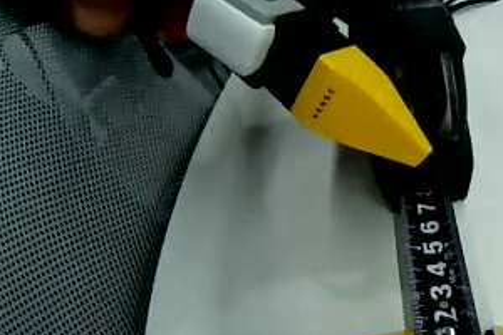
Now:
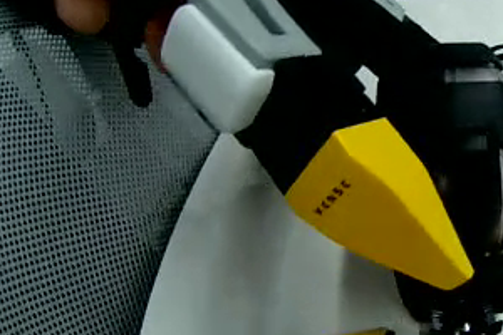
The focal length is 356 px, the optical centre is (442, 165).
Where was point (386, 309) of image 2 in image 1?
[366, 213]
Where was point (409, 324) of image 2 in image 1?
[386, 223]
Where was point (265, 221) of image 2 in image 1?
[262, 160]
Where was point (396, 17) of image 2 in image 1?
out of view
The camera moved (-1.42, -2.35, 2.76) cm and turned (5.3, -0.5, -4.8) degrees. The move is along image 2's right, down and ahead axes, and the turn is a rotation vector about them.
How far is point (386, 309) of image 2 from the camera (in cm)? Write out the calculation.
Match in image 1: (366, 213)
Lens distortion: too large to triangulate
Depth ≈ 13.5 cm
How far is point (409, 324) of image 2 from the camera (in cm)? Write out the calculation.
Match in image 1: (386, 223)
Lens distortion: too large to triangulate
Depth ≈ 13.0 cm
